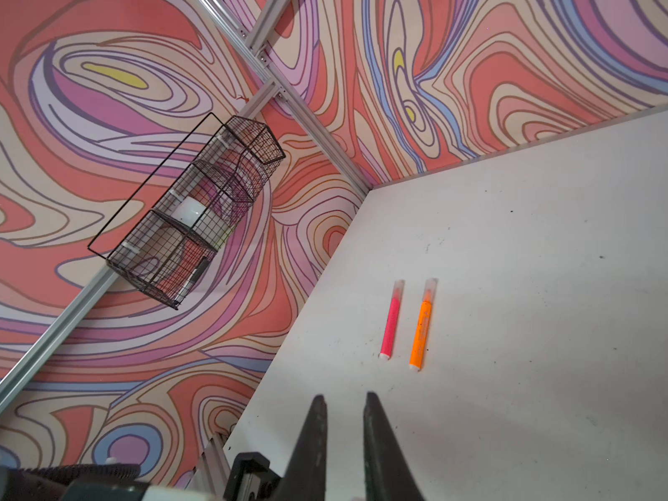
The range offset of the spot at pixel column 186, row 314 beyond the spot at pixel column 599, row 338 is 36.7 centimetres.
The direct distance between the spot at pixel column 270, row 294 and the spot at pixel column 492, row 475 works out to 57.6 centimetres.
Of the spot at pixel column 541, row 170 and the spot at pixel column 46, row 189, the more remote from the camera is the spot at pixel column 46, row 189.
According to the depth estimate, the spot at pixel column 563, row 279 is 32.2 centimetres from the camera.
